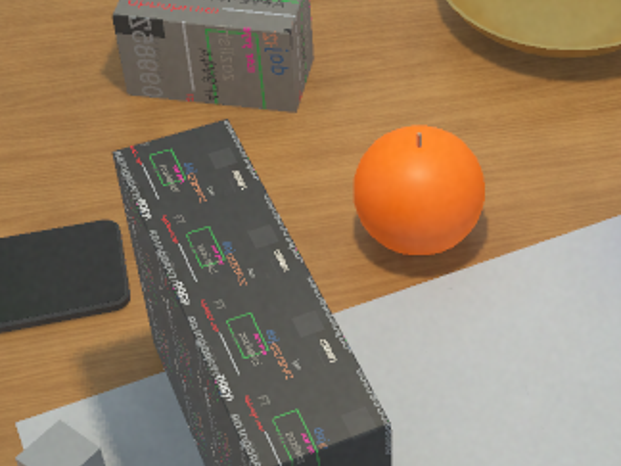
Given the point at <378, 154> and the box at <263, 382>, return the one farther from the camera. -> the point at <378, 154>
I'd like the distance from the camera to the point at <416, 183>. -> 81.9 cm
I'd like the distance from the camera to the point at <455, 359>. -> 81.3 cm
